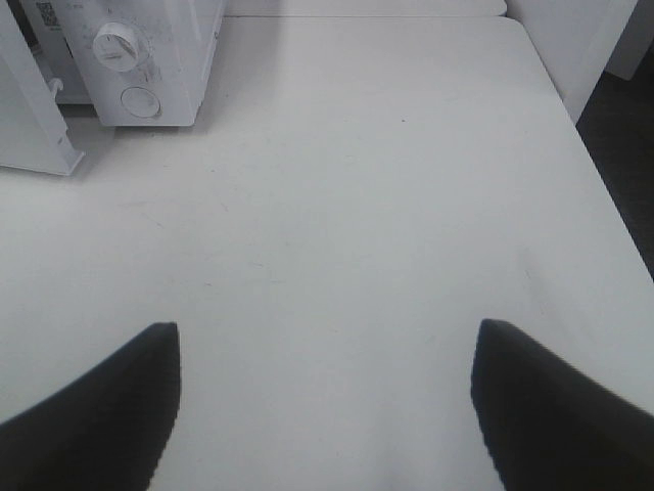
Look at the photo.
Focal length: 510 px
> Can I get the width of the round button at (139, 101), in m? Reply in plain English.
The width across the round button at (139, 101) works out to 0.035 m.
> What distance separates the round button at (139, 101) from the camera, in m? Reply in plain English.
Along the camera's viewing axis, the round button at (139, 101) is 0.489 m out.
